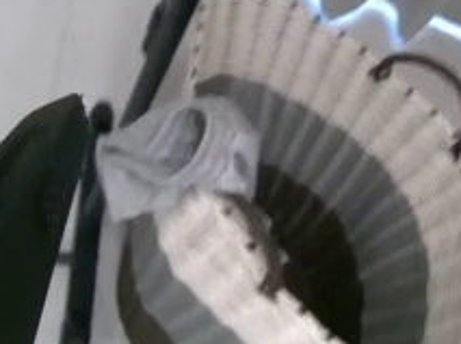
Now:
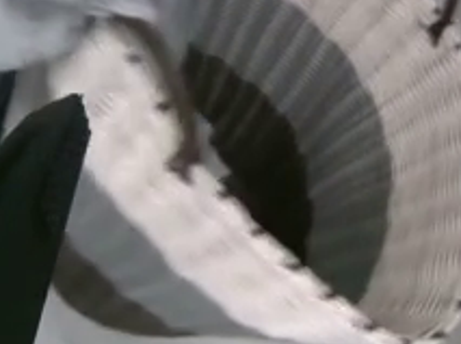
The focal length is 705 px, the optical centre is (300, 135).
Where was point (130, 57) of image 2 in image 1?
[224, 210]
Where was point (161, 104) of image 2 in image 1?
[250, 244]
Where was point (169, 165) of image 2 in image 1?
[258, 289]
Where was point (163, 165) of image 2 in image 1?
[253, 289]
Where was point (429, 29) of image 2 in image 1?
[451, 149]
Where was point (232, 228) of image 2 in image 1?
[309, 334]
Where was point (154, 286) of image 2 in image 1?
out of view
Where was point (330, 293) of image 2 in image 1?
out of view
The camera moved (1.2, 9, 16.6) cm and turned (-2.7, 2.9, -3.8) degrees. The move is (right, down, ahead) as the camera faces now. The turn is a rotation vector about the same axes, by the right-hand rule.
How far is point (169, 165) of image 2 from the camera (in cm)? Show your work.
Same point in image 1: (258, 289)
Lens distortion: small
Corrected for the turn = (258, 289) rotated by (2.7, -2.9, 3.8) degrees = (214, 251)
Parallax in y = 251 - 165 = 86 px
Pixels from centre = 251 - 135 = 116 px
Depth = (focal length · move down - pixels from centre · move ahead) / parallax = (705 · 9 - 116 · 16.6) / 86 = (6345 - 1925.6) / 86 = 4419.4 / 86 = 51.4 cm
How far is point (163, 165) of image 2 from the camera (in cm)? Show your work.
Same point in image 1: (253, 289)
Lens distortion: small
Corrected for the turn = (253, 289) rotated by (2.7, -2.9, 3.8) degrees = (209, 251)
Parallax in y = 251 - 165 = 86 px
Pixels from centre = 251 - 135 = 116 px
Depth = (focal length · move down - pixels from centre · move ahead) / parallax = (705 · 9 - 116 · 16.6) / 86 = (6345 - 1925.6) / 86 = 4419.4 / 86 = 51.4 cm
